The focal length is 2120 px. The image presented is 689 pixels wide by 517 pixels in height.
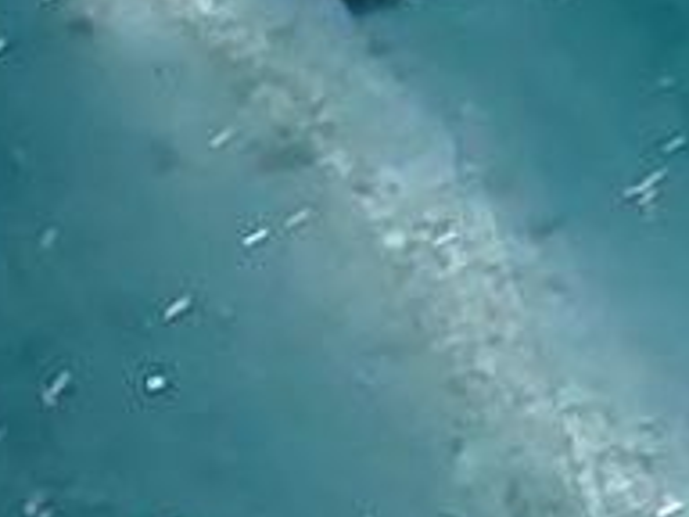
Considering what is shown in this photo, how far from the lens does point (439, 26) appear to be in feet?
1.293

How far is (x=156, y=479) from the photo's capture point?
0.334 m

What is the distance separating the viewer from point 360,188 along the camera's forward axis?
36.8 centimetres

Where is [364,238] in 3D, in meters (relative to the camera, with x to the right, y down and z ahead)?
(0.003, -0.003, 0.360)

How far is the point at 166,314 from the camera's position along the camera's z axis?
35.3cm

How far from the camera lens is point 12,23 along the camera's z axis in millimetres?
401

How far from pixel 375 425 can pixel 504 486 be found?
2.3 cm

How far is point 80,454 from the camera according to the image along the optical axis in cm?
33.7

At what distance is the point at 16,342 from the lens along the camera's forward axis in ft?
1.151

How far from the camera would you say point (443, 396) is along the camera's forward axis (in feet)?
1.108

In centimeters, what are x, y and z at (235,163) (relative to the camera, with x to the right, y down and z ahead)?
(-1.9, -1.7, 37.0)

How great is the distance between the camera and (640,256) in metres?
0.353

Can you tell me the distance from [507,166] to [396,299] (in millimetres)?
35

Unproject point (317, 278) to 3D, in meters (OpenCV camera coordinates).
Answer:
(-0.005, 0.003, 0.355)
